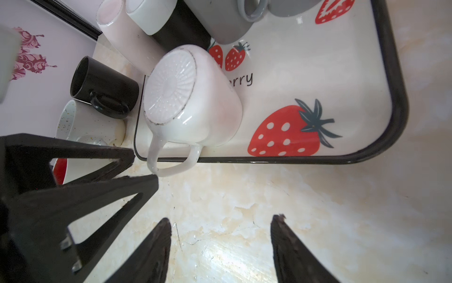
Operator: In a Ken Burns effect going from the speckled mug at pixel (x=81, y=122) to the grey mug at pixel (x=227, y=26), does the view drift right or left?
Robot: right
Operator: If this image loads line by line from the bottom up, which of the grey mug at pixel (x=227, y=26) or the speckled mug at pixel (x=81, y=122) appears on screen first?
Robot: the speckled mug
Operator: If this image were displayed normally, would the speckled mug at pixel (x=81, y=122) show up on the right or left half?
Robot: left
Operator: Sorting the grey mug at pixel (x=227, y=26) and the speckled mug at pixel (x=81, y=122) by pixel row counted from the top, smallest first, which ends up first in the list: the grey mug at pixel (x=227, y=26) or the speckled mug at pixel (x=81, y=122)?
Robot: the grey mug
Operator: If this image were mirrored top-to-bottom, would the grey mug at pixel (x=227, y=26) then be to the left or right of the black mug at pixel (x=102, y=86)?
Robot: right
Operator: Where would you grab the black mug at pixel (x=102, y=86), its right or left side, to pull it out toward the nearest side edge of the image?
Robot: left
